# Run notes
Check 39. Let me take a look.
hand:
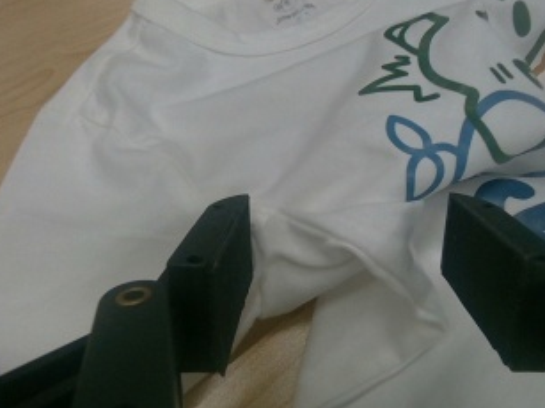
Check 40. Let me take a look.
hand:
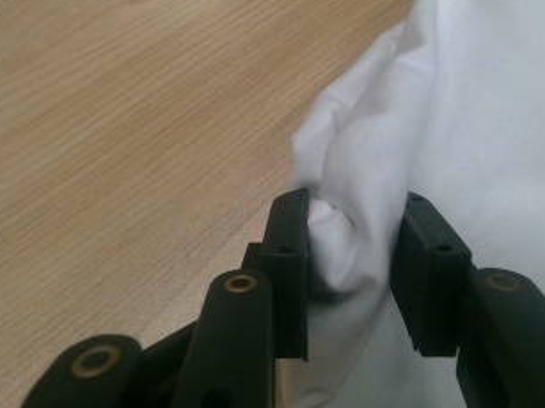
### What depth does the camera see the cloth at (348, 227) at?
0.091 m

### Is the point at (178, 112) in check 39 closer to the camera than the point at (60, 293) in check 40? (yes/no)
No

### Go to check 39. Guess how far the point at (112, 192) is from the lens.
0.158 m

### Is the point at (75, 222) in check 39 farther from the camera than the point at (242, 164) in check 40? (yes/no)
Yes

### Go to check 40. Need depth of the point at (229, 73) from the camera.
0.137 m

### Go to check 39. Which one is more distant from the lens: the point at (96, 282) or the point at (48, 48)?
The point at (48, 48)

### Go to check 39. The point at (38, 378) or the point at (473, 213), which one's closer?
The point at (38, 378)

